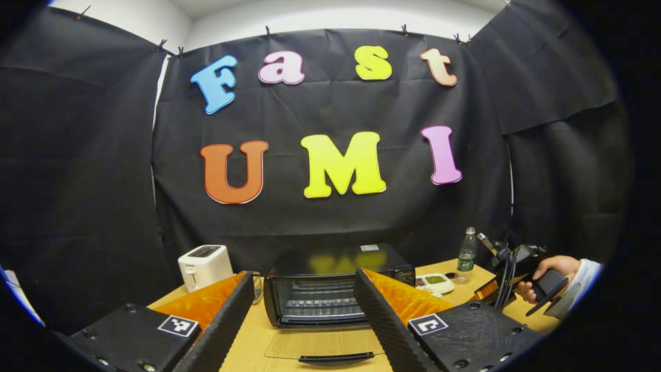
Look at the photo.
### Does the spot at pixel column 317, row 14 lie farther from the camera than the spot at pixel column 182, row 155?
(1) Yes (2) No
1

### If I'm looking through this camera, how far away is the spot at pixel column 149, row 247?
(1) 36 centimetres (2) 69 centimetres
2

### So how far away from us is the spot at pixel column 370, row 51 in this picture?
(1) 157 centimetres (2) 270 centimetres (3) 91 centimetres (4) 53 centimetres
3

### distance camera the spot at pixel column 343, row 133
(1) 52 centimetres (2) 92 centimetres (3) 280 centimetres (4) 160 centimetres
2

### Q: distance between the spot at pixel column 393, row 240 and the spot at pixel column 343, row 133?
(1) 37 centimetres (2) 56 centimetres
2

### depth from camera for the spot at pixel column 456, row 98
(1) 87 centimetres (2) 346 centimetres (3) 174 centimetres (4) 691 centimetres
1

